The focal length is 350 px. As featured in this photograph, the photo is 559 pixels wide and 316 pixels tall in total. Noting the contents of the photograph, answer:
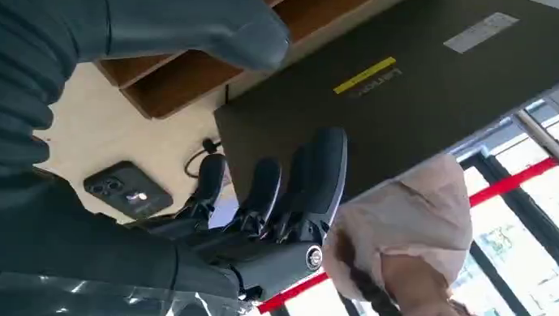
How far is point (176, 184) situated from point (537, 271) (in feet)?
12.210

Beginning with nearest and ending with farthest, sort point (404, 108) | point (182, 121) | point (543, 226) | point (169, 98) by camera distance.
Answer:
point (169, 98), point (404, 108), point (182, 121), point (543, 226)

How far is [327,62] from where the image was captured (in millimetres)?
445

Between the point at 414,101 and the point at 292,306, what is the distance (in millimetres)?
3435

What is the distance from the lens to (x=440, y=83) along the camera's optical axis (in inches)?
13.30

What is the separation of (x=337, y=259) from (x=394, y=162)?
27.42 inches

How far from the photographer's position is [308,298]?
134.39 inches

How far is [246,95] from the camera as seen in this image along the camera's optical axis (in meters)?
0.478

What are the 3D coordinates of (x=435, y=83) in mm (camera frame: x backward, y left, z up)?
(-340, -152, 72)

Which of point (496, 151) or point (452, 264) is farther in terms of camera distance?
point (496, 151)

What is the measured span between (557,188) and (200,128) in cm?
413.1

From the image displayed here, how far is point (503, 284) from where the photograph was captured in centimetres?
315.7

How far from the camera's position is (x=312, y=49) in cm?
47.2

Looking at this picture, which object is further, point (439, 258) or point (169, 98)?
point (439, 258)

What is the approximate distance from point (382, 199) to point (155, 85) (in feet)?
2.367

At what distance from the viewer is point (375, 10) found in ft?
1.525

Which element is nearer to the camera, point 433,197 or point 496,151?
point 433,197

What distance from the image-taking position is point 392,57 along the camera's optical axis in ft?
1.298

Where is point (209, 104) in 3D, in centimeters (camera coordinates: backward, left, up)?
(-47.9, 9.4, 7.2)

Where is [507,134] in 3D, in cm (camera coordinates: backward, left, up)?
(-389.7, -257.8, 27.1)

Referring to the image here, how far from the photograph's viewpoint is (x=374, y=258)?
2.873ft

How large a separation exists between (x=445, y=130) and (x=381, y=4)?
0.788 feet

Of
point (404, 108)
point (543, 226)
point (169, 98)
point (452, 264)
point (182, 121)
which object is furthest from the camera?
point (543, 226)
